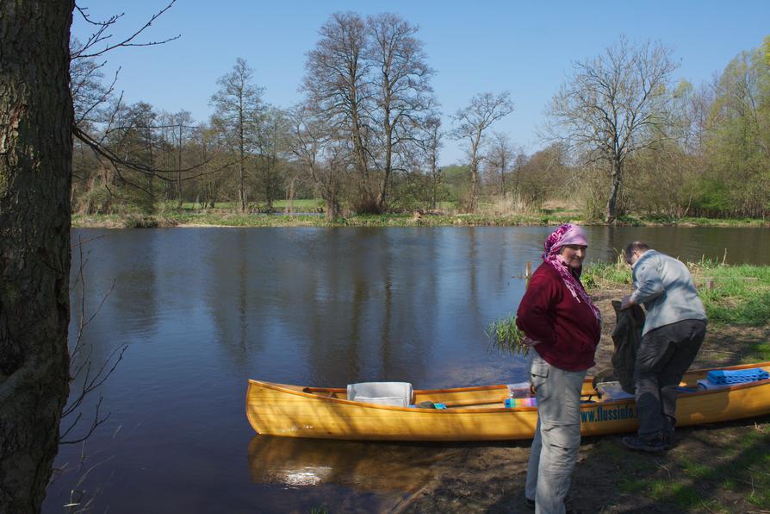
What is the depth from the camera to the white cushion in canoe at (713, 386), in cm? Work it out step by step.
Opposite edges: (697, 384), (736, 384)
Actual size across the line of sight ≈ 37.8 cm
Apparent size = 736 − 697 = 39 px
Focal length ≈ 550 px
Depth = focal length × actual size / apparent size = 550 × 37.8 / 39 = 533.1 cm
